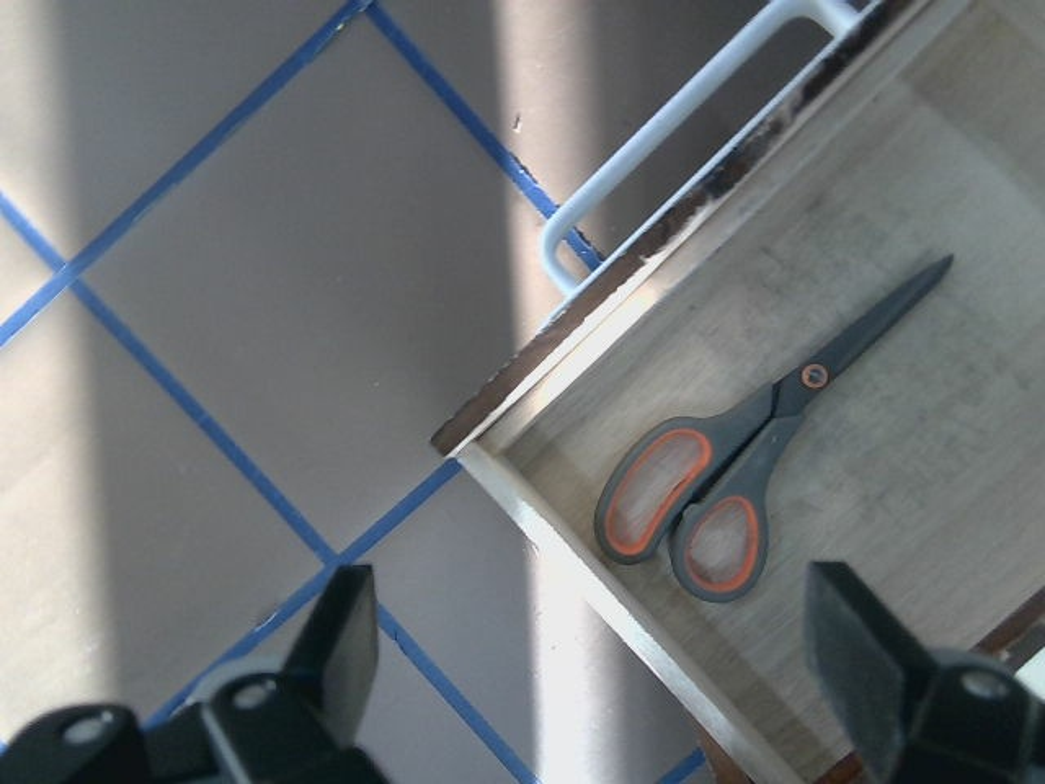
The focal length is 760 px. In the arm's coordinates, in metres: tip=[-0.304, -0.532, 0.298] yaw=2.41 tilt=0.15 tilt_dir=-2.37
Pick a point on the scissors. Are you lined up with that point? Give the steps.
Scissors: at (691, 481)
Going straight down, the gripper lands at: (568, 458)
Gap right in the image ≈ 0.050 m
Gap up in the image ≈ -0.010 m
Image right, in the arm's axes = (cos(yaw), sin(yaw)) = (cos(2.41), sin(2.41)) = (-0.744, 0.668)
Image up, in the arm's axes = (-sin(yaw), cos(yaw)) = (-0.668, -0.744)
Move = gap right × image right + gap up × image up = 0.050 × (-0.744, 0.668) + (-0.010) × (-0.668, -0.744) = (-0.031, 0.041) m
New position = tip + move = (-0.304, -0.532) + (-0.031, 0.041) = (-0.335, -0.491) m
Distance to move = √((-0.031)² + 0.041²) = 0.051 m
Lined up (within 0.02 m)? 0.051 ≥ 0.02, so no
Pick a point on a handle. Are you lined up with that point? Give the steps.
Handle: at (614, 170)
Going straight down, the gripper lands at: (568, 458)
Gap right in the image ≈ 0.019 m
Gap up in the image ≈ 0.115 m
Image right, in the arm's axes = (cos(yaw), sin(yaw)) = (cos(2.41), sin(2.41)) = (-0.744, 0.668)
Image up, in the arm's axes = (-sin(yaw), cos(yaw)) = (-0.668, -0.744)
Move = gap right × image right + gap up × image up = 0.019 × (-0.744, 0.668) + 0.115 × (-0.668, -0.744) = (-0.091, -0.073) m
New position = tip + move = (-0.304, -0.532) + (-0.091, -0.073) = (-0.395, -0.605) m
Distance to move = √((-0.091)² + (-0.073)²) = 0.117 m
Lined up (within 0.02 m)? 0.117 ≥ 0.02, so no
